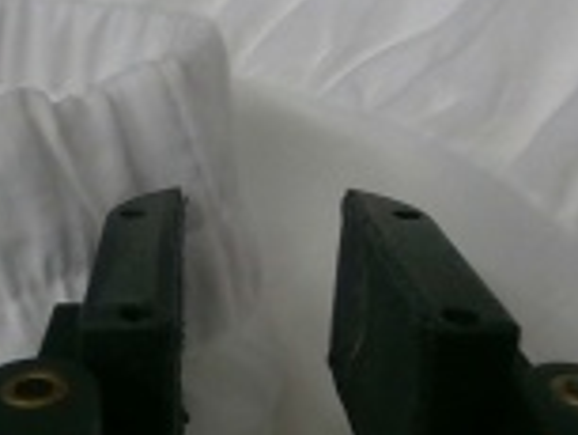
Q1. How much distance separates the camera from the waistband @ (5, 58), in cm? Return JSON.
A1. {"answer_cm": 17.3}

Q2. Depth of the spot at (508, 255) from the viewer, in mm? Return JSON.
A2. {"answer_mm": 163}

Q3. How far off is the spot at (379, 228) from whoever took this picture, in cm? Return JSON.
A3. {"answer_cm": 9.7}

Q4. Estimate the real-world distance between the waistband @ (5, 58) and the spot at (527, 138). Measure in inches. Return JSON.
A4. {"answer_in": 4.4}

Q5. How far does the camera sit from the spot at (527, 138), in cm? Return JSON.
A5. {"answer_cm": 17.8}

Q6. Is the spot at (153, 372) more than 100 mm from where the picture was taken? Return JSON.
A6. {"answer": false}

